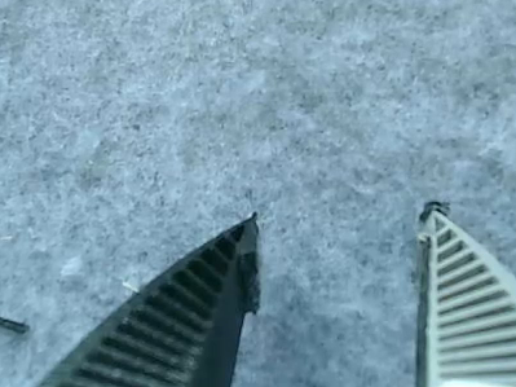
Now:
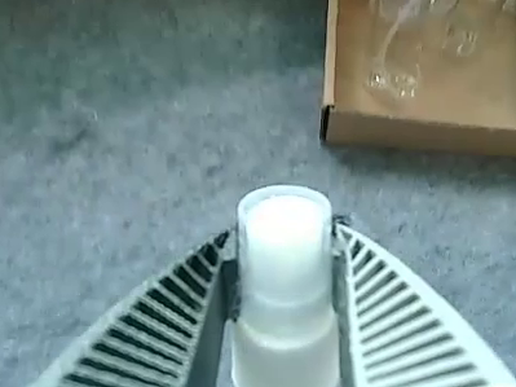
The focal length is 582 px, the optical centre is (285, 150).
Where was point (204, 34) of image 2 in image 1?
out of view
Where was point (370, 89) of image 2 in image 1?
out of view
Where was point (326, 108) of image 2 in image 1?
out of view
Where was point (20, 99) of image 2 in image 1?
out of view
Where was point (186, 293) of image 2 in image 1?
on the gripper
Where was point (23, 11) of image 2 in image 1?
out of view
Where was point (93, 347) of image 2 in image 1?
on the gripper
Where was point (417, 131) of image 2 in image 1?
out of view
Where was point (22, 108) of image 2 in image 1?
out of view
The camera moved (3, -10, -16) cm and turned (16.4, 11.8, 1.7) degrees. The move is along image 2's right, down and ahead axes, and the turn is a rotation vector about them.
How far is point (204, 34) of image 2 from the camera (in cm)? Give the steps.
Same point in image 1: out of view, so can't triangulate
Estimated depth ≈ 39.3 cm
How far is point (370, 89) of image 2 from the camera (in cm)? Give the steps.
Same point in image 1: out of view, so can't triangulate
Estimated depth ≈ 36.6 cm
